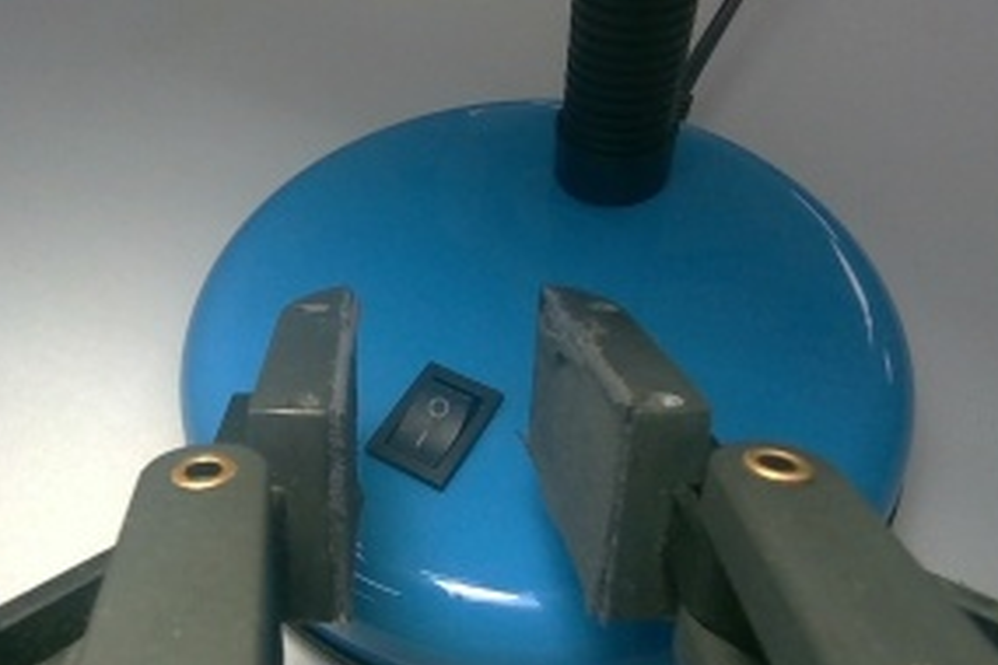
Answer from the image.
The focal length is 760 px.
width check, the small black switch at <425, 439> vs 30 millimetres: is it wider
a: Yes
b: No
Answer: b
